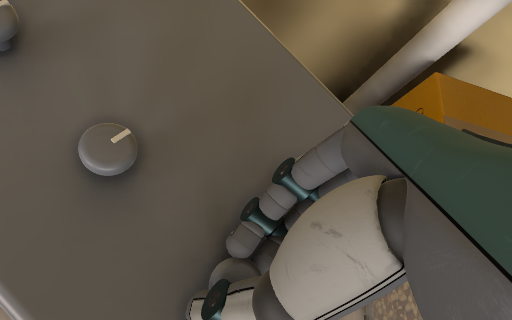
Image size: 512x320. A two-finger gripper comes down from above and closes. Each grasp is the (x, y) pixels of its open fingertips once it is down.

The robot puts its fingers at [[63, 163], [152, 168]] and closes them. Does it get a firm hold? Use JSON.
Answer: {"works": true}

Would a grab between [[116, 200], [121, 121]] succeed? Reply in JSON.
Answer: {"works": true}

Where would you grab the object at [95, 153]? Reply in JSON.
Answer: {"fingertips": [[57, 165], [158, 153]]}

